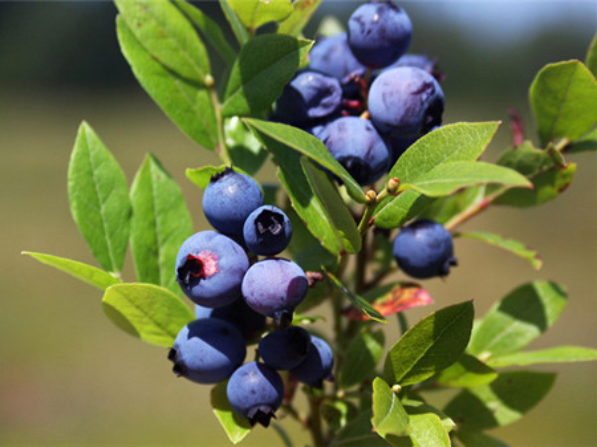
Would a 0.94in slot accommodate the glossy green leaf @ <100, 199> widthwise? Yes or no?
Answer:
Yes
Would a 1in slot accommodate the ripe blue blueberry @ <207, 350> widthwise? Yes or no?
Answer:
Yes
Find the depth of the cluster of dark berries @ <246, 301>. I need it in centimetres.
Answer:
13.9cm
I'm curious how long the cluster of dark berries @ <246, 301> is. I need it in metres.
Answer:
0.039m
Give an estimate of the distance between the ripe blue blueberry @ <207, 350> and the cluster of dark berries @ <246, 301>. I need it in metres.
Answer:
0.010m
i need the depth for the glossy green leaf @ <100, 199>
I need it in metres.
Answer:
0.162m
